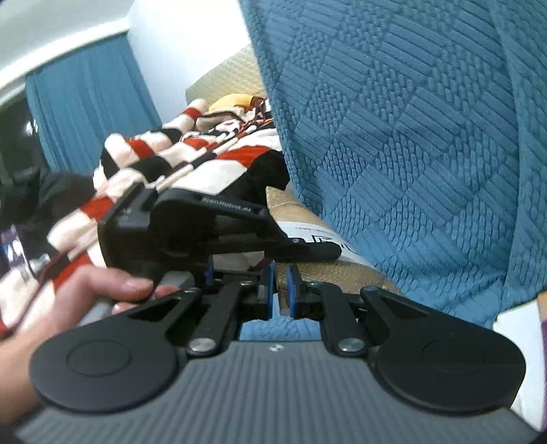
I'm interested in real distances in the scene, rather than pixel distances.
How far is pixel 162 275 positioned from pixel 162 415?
0.574ft

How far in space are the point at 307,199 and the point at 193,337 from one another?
0.42m

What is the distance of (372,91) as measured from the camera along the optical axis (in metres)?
0.29

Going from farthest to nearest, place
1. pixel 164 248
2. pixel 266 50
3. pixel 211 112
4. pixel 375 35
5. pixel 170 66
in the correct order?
1. pixel 170 66
2. pixel 211 112
3. pixel 266 50
4. pixel 375 35
5. pixel 164 248

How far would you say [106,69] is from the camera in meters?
1.93

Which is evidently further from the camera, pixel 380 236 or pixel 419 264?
pixel 380 236

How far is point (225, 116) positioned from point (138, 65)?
6.174 ft

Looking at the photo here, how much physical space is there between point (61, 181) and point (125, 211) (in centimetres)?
51.3

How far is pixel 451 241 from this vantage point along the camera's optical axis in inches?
11.28

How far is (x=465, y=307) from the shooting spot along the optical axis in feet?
0.72

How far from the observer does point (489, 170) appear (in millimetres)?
216

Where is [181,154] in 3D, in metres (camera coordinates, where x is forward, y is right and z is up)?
(0.688, -0.282, 0.176)

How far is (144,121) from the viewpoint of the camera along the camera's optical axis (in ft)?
7.49

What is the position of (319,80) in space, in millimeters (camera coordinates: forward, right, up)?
(340, 60, 201)

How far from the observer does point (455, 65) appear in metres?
0.19

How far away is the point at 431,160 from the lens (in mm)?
278

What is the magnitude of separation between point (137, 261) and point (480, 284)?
36.8cm

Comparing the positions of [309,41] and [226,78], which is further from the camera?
[226,78]

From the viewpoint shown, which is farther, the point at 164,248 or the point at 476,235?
the point at 476,235

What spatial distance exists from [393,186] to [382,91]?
0.440ft

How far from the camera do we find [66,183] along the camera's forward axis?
489 millimetres

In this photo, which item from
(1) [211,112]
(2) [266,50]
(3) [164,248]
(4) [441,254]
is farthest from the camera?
(1) [211,112]

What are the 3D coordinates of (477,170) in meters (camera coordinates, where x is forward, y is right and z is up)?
(0.230, 0.231, 0.053)
